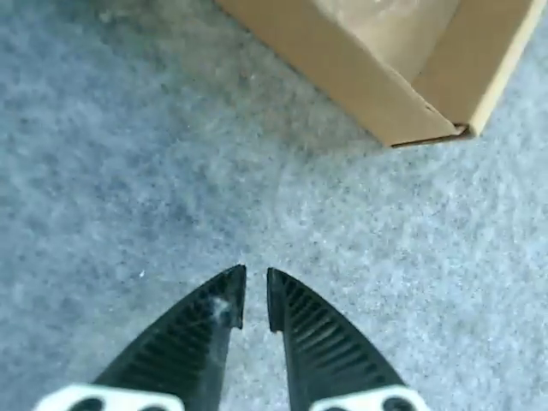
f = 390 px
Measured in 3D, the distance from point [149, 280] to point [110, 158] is 4.0 cm.
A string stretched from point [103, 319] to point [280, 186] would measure 7.2 cm.
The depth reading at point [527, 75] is 17.9 cm.
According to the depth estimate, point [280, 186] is 13.9 cm from the camera.
